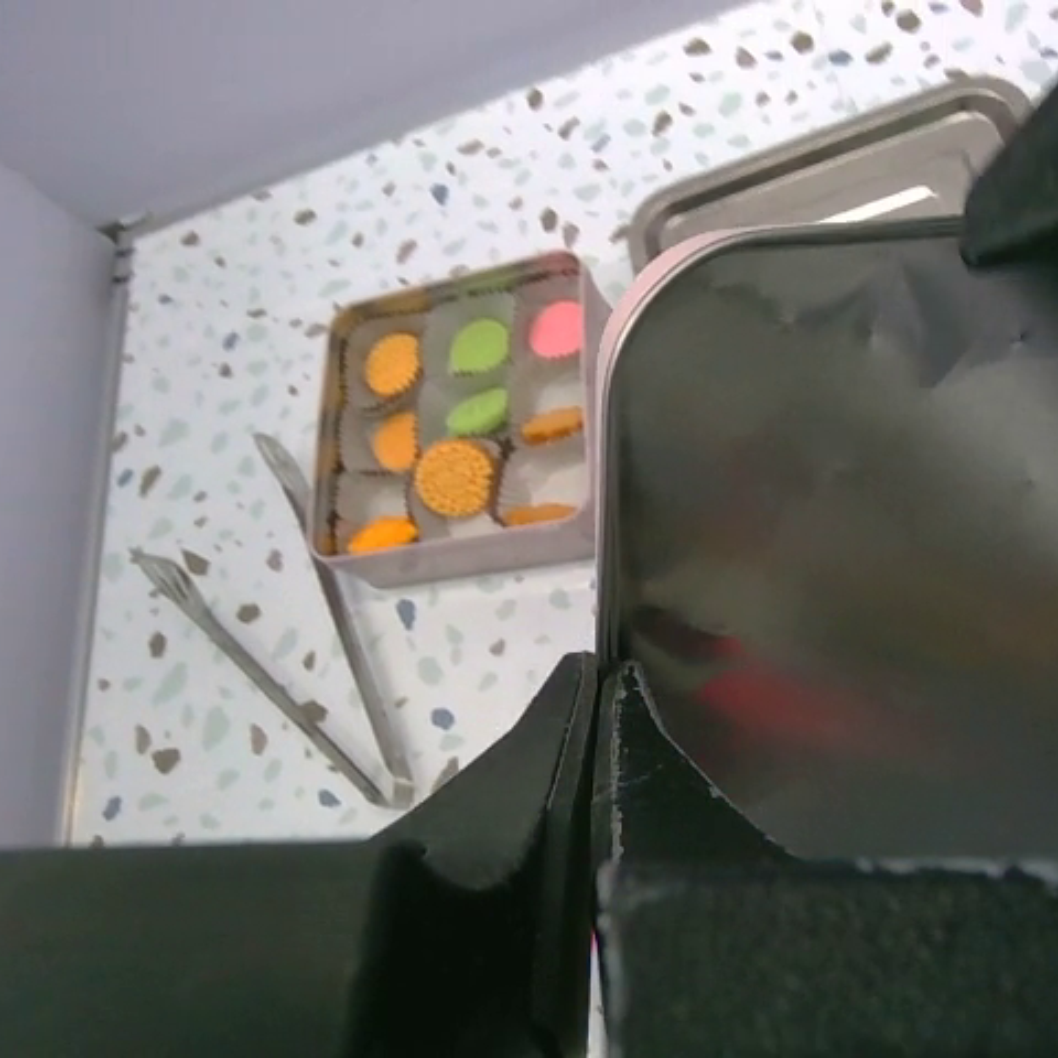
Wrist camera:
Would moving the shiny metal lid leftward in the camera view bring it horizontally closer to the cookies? yes
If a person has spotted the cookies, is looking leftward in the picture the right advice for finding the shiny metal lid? no
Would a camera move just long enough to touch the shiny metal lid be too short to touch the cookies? yes
